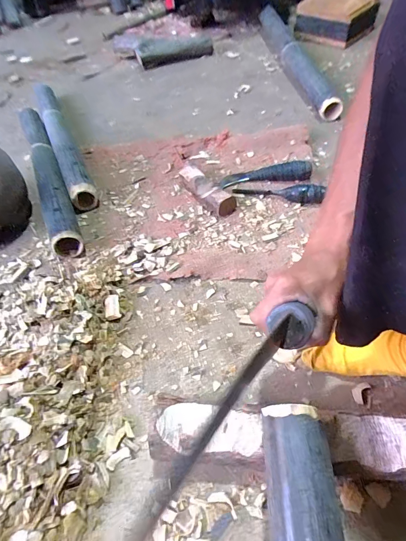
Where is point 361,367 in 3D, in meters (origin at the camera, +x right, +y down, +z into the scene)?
(0.217, 0.133, 0.434)

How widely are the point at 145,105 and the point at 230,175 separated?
1.583 ft

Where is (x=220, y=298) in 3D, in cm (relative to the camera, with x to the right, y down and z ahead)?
(3.1, 4.9, 55.2)

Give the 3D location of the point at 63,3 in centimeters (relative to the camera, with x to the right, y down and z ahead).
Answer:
(-78.4, -149.9, 178.5)

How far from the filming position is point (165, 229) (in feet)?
2.137

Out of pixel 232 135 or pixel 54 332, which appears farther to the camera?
pixel 232 135

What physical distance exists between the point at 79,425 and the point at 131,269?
0.874 ft

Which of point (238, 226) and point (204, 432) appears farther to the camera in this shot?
point (238, 226)

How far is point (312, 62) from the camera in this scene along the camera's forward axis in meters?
0.934

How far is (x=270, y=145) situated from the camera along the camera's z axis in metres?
0.769

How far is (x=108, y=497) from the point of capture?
0.391 meters

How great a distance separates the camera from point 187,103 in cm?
96.3

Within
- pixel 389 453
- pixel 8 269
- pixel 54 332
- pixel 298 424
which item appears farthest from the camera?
pixel 8 269

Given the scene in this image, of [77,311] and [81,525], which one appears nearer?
[81,525]

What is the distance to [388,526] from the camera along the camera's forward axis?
35.4cm

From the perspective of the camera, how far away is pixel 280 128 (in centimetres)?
80.4

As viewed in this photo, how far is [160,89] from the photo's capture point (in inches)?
41.98

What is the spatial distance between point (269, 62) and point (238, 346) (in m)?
0.990

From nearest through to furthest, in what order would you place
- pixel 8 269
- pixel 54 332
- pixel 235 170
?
1. pixel 54 332
2. pixel 8 269
3. pixel 235 170

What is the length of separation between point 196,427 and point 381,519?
230mm

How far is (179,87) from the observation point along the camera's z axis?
3.425 ft

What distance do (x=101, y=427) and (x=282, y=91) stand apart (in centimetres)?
95.2

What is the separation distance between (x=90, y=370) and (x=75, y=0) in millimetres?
2152
